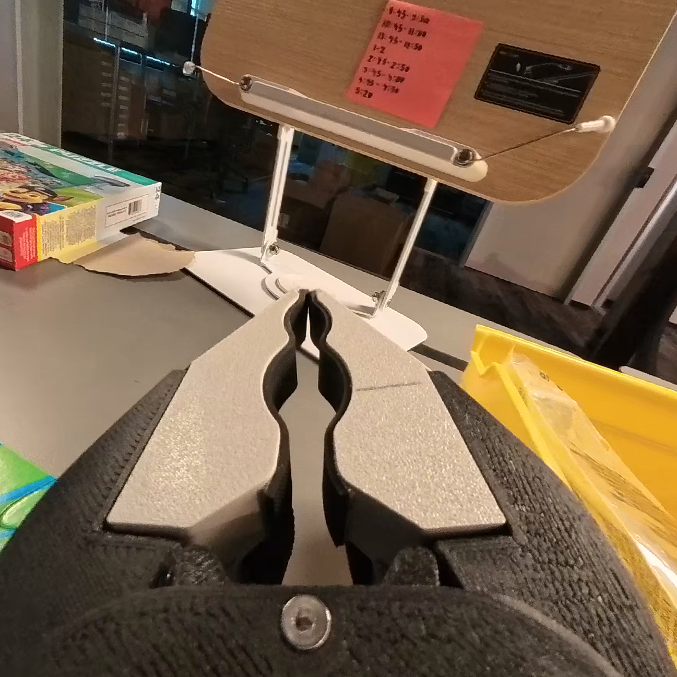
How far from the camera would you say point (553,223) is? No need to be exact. 371 centimetres.
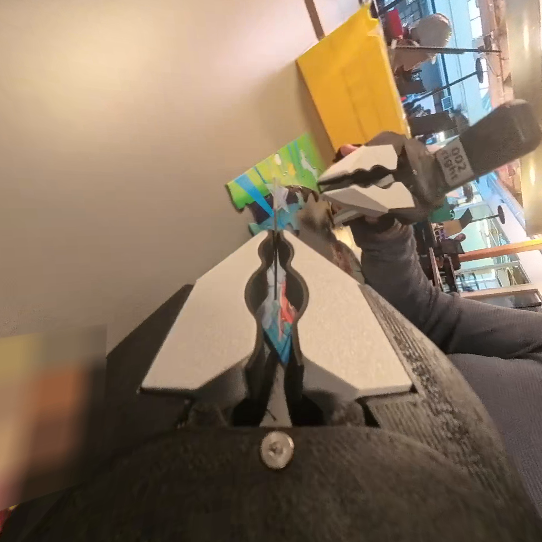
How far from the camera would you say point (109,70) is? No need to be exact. 13 centimetres.
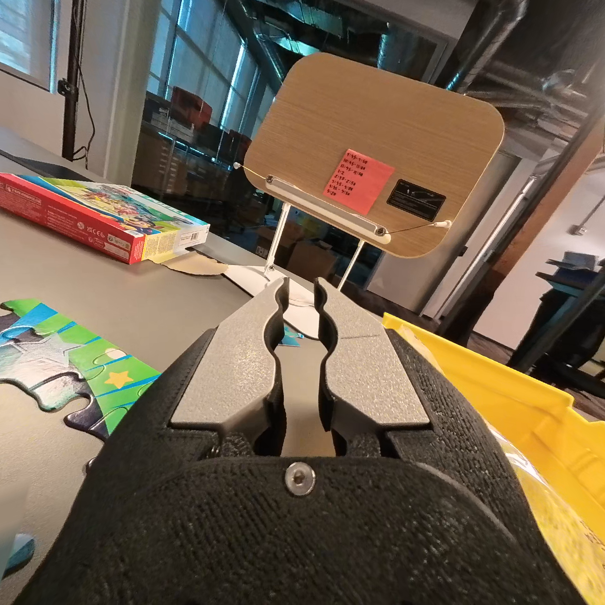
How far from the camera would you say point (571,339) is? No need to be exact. 202 centimetres.
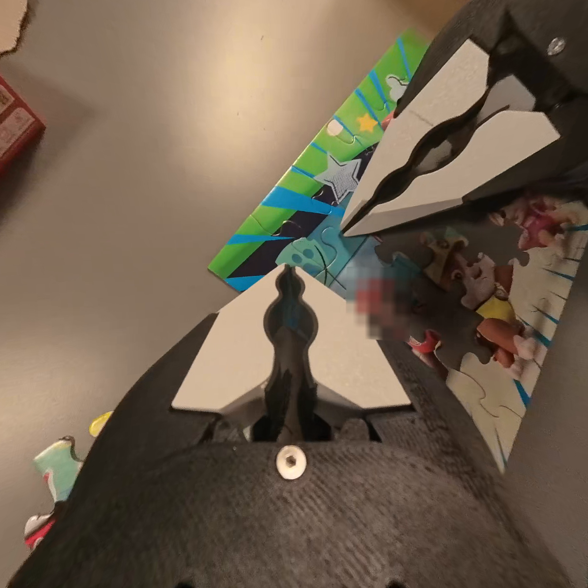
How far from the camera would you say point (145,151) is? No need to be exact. 15 centimetres.
